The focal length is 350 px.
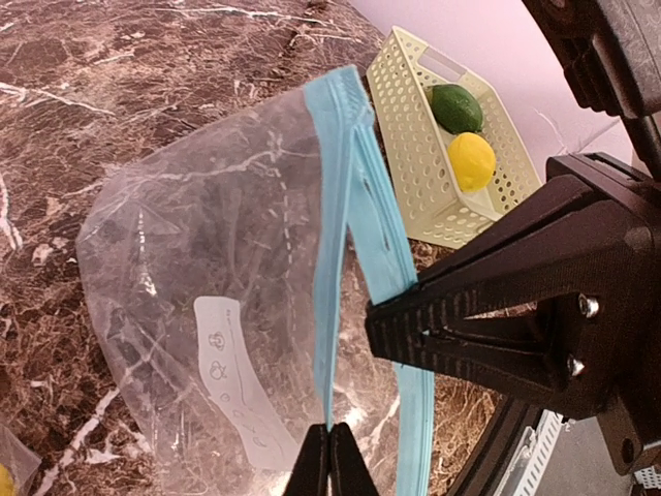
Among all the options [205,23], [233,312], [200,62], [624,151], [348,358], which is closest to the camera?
[233,312]

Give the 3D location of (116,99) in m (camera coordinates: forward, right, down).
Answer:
(0.251, -0.177, -0.129)

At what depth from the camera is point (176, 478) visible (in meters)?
0.165

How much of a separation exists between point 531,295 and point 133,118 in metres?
0.298

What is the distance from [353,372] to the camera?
0.832 feet

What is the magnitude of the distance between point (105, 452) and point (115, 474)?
0.014 meters

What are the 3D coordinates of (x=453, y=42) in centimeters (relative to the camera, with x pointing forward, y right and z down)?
(56.0, 25.0, -39.0)

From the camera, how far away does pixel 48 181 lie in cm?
19.7

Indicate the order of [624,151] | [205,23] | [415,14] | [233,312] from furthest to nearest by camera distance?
[415,14] → [624,151] → [205,23] → [233,312]

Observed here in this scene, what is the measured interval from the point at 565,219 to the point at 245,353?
198mm

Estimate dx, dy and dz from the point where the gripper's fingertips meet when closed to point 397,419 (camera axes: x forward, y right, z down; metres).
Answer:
(0.159, 0.056, 0.078)

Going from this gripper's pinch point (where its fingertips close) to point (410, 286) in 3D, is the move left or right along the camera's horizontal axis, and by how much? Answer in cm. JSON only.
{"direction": "right", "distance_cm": 2.2}

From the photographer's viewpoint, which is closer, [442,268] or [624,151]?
[442,268]

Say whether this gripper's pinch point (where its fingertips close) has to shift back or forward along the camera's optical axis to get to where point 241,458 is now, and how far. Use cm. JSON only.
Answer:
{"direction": "forward", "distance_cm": 9.5}

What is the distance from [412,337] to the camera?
97mm

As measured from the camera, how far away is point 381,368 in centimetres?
26.6

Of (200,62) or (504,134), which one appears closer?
(200,62)

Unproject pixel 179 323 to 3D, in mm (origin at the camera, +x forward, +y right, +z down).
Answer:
(207, -89, 47)

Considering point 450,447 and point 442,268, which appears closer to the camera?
point 442,268

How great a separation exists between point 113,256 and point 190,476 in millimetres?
145

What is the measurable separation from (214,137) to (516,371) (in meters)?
0.275

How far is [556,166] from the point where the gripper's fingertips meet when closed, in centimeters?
11.8

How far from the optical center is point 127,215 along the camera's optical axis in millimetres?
218

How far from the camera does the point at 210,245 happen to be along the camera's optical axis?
239 millimetres

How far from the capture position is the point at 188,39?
322 millimetres

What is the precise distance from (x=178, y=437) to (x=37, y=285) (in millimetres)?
128

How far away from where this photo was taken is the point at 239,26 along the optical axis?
1.230ft
